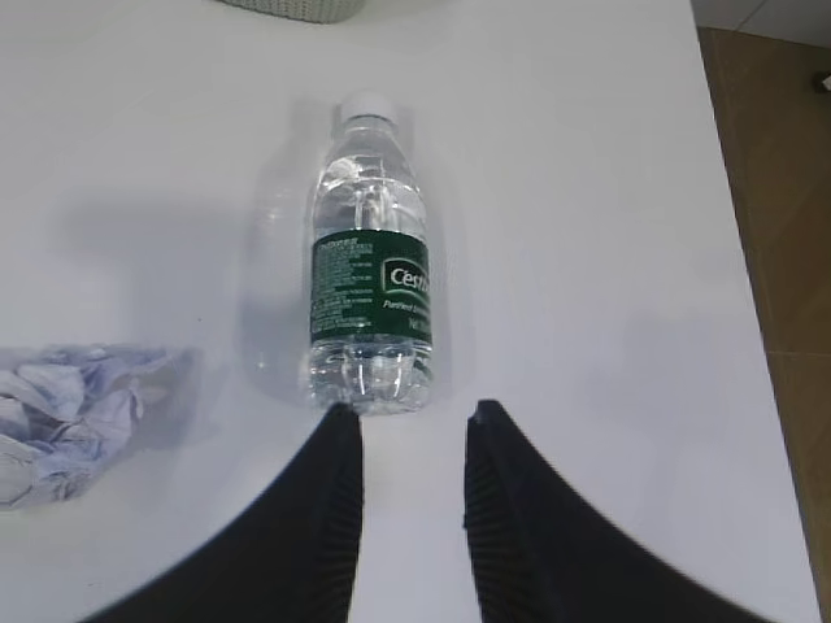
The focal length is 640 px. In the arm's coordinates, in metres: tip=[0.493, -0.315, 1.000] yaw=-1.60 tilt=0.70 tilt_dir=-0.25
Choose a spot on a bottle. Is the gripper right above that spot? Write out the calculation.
Bottle: at (370, 271)
Spot straight below the gripper: (327, 441)
Offset right in the image ≈ 0.015 m
Offset up in the image ≈ 0.076 m
Image right, in the arm's axes = (cos(yaw), sin(yaw)) = (cos(-1.60), sin(-1.60)) = (-0.029, -1.000)
Image up, in the arm's axes = (-sin(yaw), cos(yaw)) = (1.000, -0.029)
Move = offset right * image right + offset up * image up = 0.015 * (-0.029, -1.000) + 0.076 * (1.000, -0.029) = (0.076, -0.017) m
New position = tip + move = (0.493, -0.315) + (0.076, -0.017) = (0.569, -0.332) m
Distance to move = sqrt(0.076^2 + (-0.017)^2) = 0.078 m
Lined up (within 0.02 m)? 0.078 >= 0.02, so no
